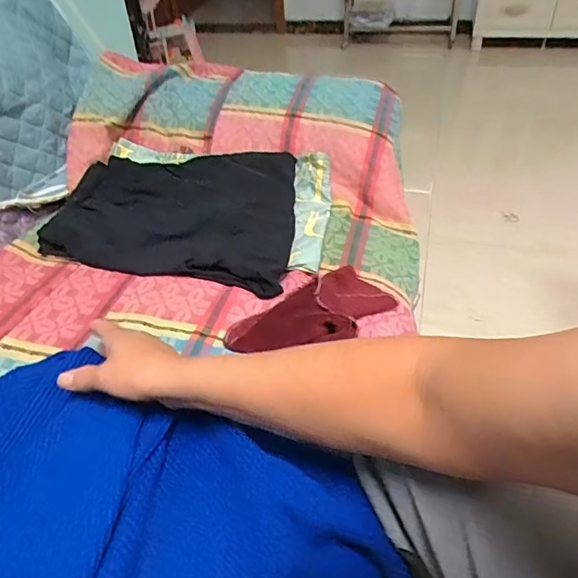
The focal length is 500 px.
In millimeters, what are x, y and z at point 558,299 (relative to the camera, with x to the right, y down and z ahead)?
(714, 27, 1321)

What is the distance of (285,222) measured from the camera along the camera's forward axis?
749 mm

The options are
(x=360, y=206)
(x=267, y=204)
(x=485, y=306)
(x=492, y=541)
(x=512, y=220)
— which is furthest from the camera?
(x=512, y=220)

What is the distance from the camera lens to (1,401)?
19.46 inches

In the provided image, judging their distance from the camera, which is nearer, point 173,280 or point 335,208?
point 173,280

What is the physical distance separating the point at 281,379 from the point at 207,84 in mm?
772

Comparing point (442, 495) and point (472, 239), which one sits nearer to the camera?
point (442, 495)

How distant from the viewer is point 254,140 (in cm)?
89.7

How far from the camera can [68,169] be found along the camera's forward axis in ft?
2.814

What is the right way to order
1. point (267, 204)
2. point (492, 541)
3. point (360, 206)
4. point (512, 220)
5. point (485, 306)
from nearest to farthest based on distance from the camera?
1. point (492, 541)
2. point (267, 204)
3. point (360, 206)
4. point (485, 306)
5. point (512, 220)

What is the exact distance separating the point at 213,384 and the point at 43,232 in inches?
18.83

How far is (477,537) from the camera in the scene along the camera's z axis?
0.393 metres

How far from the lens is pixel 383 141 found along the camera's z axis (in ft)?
2.895

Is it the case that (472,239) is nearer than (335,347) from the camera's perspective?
No

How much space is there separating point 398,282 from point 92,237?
0.454m

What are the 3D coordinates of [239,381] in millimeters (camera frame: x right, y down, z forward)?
(-41, 76, 410)

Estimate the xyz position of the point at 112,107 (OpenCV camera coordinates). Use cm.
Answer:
(-32.1, -33.0, 90.6)

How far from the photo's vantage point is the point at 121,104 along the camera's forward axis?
2.980 feet

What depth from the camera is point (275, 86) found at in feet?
3.148

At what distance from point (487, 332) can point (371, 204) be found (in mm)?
572

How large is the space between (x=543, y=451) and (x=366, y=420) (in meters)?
0.122

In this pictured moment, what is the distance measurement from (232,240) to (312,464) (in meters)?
0.354

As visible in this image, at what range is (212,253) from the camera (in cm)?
70.1
